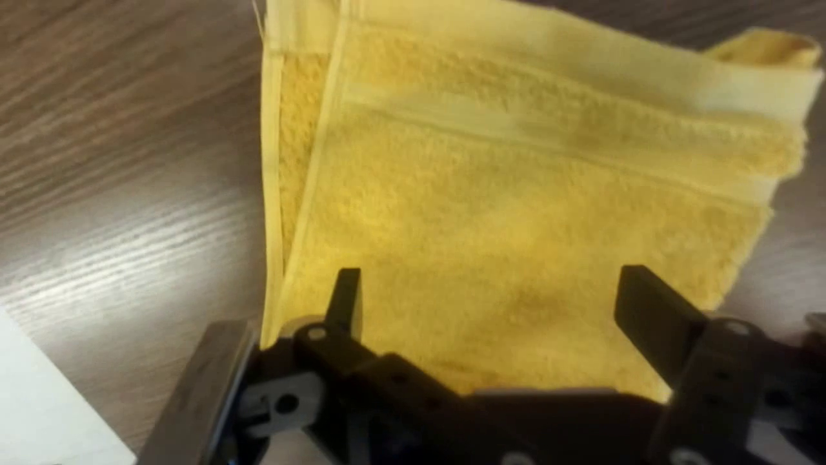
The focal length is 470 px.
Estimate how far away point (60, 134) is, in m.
0.205
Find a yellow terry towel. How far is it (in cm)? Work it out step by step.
Position in the image: (543, 149)
Endpoints: (264, 171), (763, 227)
Size in the image = √((763 - 264)² + (227 - 171)²) = 502 px
Physical size ≈ 19.5 cm
Depth = focal length · physical size / size in the image = 470 · 19.5 / 502 = 18.3 cm
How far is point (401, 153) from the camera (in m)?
0.182
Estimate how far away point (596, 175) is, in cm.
17.9
